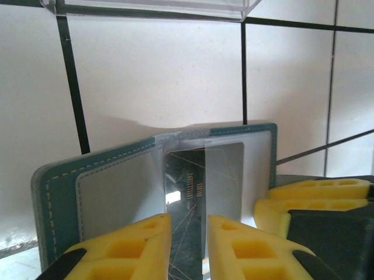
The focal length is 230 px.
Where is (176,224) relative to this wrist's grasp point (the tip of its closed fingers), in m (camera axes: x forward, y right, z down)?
(0.031, -0.006, 0.011)

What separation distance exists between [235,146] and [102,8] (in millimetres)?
99

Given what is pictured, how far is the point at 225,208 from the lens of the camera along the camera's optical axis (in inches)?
5.62

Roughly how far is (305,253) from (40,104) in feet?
0.36

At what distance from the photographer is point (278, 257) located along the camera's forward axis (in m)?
0.06

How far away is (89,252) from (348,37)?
246mm

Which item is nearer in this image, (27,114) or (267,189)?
(27,114)

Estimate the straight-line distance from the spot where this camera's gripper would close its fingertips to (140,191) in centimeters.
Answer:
3.0

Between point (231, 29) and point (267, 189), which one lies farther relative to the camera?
point (267, 189)

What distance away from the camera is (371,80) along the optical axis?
0.753 ft

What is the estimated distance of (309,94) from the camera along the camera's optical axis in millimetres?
184

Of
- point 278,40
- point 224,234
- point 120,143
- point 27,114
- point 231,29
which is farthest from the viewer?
point 278,40

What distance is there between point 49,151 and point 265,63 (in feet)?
0.45

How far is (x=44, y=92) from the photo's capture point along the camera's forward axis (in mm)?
96

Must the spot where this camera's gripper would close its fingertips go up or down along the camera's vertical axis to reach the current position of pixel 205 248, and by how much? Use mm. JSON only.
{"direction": "down", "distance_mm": 30}

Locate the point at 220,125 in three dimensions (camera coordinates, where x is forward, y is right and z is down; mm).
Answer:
(145, 22, -10)

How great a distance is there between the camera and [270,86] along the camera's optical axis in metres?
0.16

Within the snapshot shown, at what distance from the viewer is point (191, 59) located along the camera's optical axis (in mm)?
127

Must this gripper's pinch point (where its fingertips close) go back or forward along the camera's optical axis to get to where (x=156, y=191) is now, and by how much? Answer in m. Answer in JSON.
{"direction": "forward", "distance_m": 0.024}

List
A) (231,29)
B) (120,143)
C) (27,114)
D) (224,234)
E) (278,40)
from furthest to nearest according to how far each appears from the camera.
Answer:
(278,40), (231,29), (120,143), (27,114), (224,234)

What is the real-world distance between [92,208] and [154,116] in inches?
2.18

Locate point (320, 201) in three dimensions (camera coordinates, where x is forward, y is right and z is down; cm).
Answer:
(12.8, 7.5, 3.4)

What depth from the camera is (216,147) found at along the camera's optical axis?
13.3cm

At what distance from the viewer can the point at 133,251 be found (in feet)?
0.23

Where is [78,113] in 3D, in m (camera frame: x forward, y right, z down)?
(0.104, -0.049, -0.013)

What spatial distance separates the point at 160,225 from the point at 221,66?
0.10m

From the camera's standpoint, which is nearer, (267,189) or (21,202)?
(21,202)
